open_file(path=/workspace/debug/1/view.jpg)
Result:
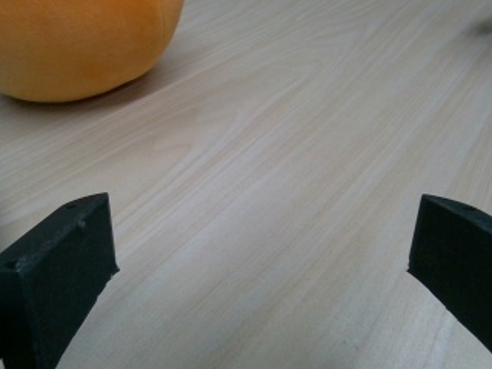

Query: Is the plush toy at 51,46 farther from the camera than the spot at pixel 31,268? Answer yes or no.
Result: yes
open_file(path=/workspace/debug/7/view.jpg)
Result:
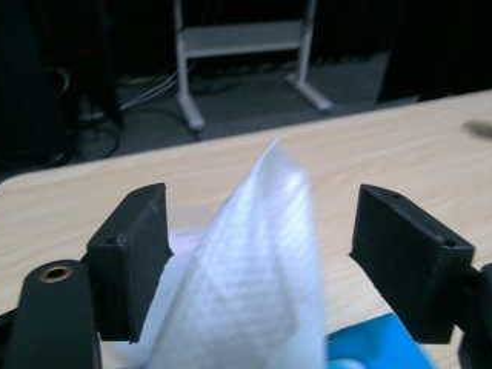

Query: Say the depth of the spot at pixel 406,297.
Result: approx. 3.1 in
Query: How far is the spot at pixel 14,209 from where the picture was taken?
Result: approx. 11.4 in
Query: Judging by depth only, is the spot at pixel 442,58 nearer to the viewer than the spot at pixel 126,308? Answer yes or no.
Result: no
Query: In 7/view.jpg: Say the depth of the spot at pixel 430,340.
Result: approx. 2.9 in
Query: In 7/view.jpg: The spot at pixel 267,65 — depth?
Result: approx. 93.8 in
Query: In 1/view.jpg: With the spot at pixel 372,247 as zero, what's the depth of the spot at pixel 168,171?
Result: approx. 1.1 in
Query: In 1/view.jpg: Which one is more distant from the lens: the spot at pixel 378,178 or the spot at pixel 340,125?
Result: the spot at pixel 340,125
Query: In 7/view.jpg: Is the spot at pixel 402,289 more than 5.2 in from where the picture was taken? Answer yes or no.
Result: no
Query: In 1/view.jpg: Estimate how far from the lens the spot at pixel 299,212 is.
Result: approx. 6.7 in
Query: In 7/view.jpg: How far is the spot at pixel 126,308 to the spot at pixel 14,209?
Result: approx. 11.3 in
